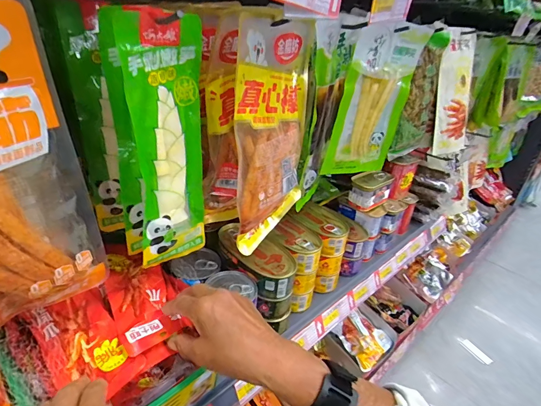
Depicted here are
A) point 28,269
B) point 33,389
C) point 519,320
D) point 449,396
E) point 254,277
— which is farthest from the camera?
point 519,320

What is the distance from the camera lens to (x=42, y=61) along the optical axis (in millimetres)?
265

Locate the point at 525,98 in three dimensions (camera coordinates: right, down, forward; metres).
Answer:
(0.963, -0.394, 1.320)

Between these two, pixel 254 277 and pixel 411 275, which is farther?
pixel 411 275

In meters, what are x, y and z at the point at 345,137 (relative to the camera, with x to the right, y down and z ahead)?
(0.131, -0.113, 0.607)

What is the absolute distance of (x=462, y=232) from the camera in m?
1.504

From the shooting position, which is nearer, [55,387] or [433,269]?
[55,387]

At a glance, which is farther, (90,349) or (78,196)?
(90,349)

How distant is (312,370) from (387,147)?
1.590ft

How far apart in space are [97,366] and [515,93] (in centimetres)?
146.2

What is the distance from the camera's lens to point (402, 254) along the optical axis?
2.602ft

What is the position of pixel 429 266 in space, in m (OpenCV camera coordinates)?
(0.512, 0.206, 1.131)

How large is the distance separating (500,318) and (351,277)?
1.068m

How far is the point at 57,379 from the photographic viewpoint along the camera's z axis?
0.361 metres

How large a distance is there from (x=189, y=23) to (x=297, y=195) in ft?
0.961

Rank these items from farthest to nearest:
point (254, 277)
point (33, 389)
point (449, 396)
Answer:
point (449, 396)
point (254, 277)
point (33, 389)

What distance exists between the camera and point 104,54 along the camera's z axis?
0.309 metres

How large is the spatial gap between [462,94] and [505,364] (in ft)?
3.102

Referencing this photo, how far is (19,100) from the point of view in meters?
0.260

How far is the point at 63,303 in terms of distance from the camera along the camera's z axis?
0.420 metres

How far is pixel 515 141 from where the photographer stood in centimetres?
166.9

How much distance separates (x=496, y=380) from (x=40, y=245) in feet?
4.373

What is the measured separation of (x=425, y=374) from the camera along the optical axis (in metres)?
1.168
